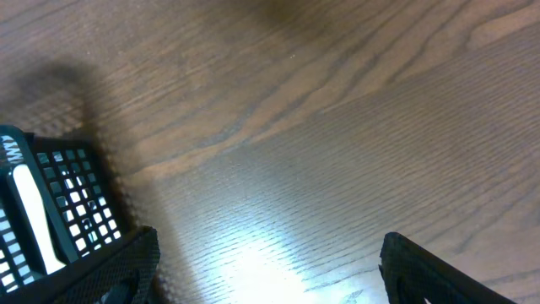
end effector advance needed to reach the black basket @ [59, 163] (centimeters) ... 12.5
L/R offset from the fingertips to the black basket @ [59, 163] (centimeters) ... left 17.2
